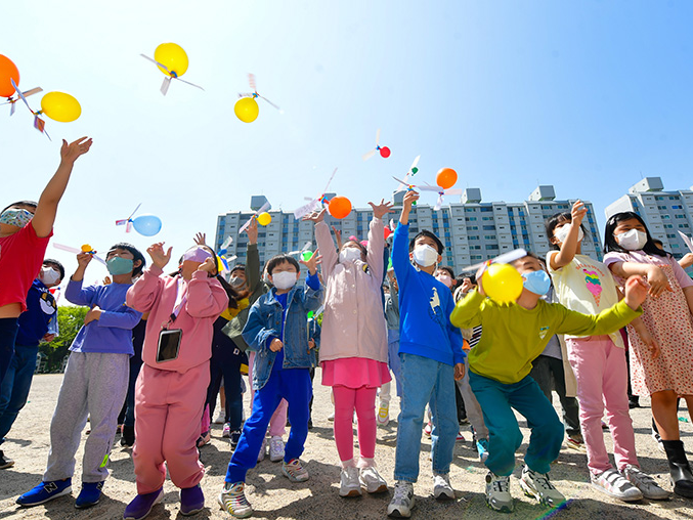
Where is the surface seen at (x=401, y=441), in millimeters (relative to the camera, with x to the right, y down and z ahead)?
(396, 1327, 2768)

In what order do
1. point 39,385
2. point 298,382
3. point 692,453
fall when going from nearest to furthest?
point 298,382 → point 692,453 → point 39,385

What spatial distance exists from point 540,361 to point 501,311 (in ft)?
8.36

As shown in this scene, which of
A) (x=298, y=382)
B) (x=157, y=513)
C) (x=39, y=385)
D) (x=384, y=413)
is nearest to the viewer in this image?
(x=157, y=513)

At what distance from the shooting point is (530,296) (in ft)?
9.95

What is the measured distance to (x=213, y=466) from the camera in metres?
3.66

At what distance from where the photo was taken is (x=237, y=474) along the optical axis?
2629 millimetres

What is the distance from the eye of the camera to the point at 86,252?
3.45m

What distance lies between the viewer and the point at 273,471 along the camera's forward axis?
3.60 metres

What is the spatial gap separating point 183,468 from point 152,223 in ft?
9.19

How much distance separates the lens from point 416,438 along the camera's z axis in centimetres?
276

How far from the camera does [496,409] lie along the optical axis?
2778 millimetres

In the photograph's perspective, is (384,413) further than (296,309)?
Yes

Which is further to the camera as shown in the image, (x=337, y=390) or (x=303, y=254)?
(x=303, y=254)

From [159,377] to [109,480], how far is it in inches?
61.4

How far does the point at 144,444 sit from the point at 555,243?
12.5 ft

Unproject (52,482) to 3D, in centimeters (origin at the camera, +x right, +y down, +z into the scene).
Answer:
(-223, 169, 271)

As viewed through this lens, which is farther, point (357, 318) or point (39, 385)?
point (39, 385)

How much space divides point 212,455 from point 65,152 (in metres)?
3.34

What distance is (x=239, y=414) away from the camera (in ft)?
13.8

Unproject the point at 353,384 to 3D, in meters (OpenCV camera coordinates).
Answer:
(0.05, 0.99, 3.00)

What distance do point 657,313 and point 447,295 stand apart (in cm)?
172

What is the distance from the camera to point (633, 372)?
11.2 feet
